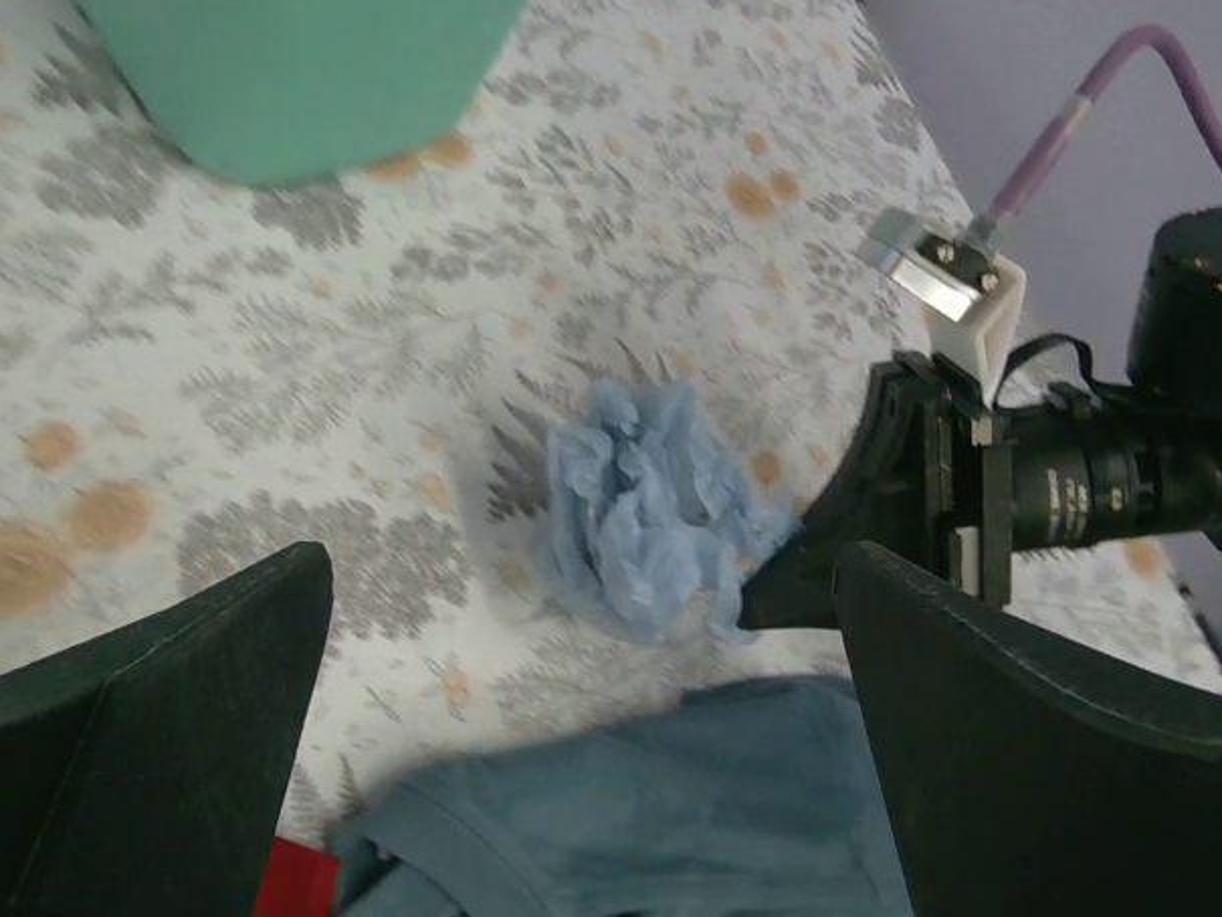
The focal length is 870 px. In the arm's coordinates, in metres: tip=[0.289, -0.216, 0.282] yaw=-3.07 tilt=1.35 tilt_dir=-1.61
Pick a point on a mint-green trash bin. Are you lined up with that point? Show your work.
Mint-green trash bin: pixel (301, 53)
Going straight down, the gripper lands at: (316, 731)
Offset right in the picture ≈ -0.060 m
Offset up in the picture ≈ 0.254 m
Picture right, in the arm's axes = (cos(yaw), sin(yaw)) = (cos(-3.07), sin(-3.07)) = (-0.997, -0.072)
Picture up, in the arm's axes = (-sin(yaw), cos(yaw)) = (0.072, -0.997)
Move = offset right × picture right + offset up × picture up = -0.060 × (-0.997, -0.072) + 0.254 × (0.072, -0.997) = (0.078, -0.249) m
Target = tip + move = (0.289, -0.216) + (0.078, -0.249) = (0.367, -0.465) m
Length of the move = √(0.078² + (-0.249)²) = 0.261 m
Lined up (within 0.02 m)? 0.261 ≥ 0.02, so no
